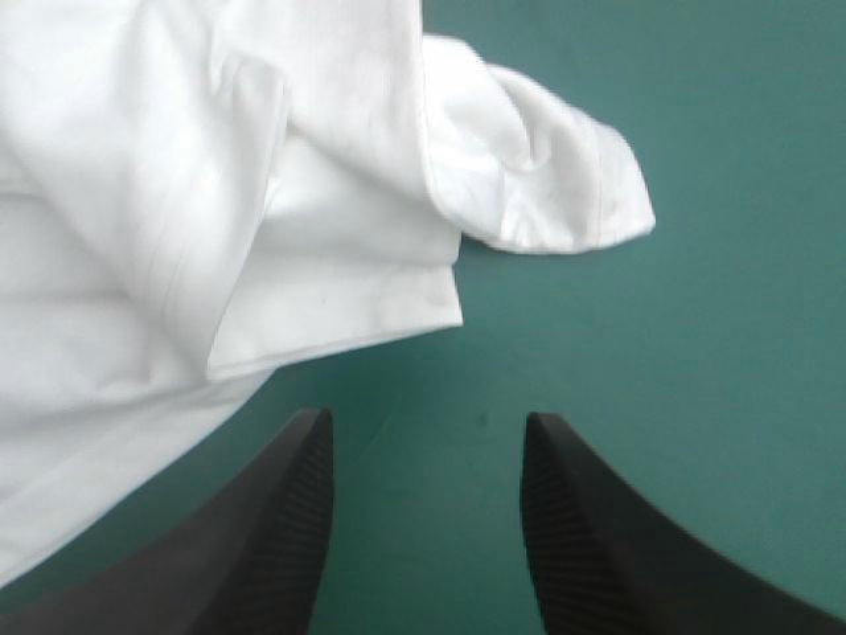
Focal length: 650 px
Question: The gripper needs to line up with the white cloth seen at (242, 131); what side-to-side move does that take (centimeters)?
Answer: Left by 5.5 centimeters.

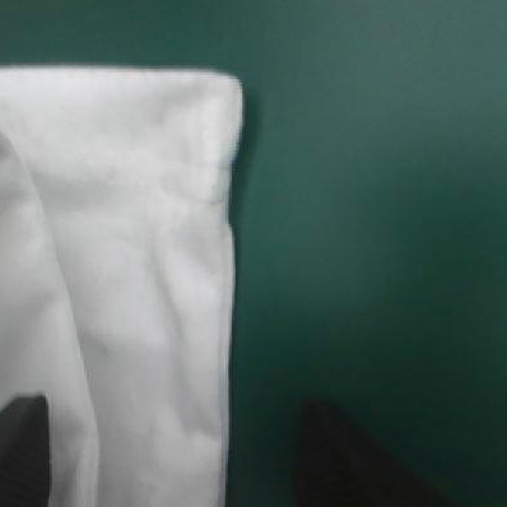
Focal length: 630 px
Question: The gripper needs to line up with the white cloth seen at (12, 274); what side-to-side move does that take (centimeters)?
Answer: Left by 3.2 centimeters.

